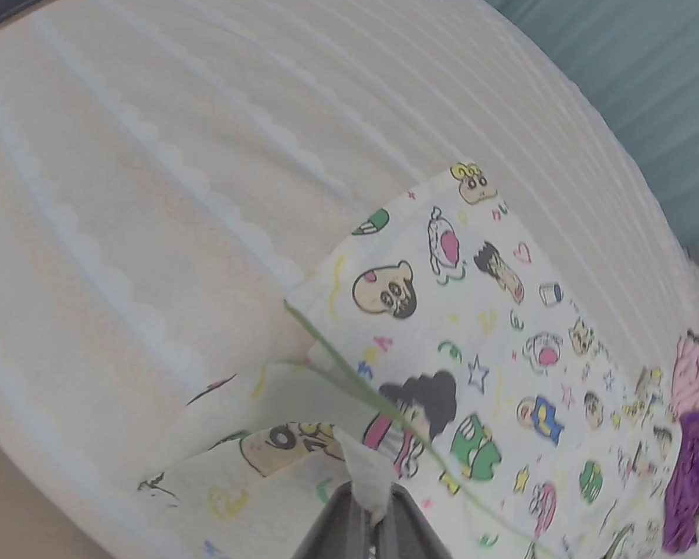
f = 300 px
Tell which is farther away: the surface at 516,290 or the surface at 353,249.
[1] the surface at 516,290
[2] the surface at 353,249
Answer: 1
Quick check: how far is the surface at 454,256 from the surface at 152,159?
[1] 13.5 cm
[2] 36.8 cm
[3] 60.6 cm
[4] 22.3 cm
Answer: 4
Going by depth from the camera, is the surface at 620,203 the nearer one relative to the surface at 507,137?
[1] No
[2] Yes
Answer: 1
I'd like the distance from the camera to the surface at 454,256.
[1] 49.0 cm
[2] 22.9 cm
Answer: 2
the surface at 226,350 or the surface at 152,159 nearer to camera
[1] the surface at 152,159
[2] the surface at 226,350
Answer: 2
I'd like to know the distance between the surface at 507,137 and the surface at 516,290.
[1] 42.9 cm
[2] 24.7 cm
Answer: 2
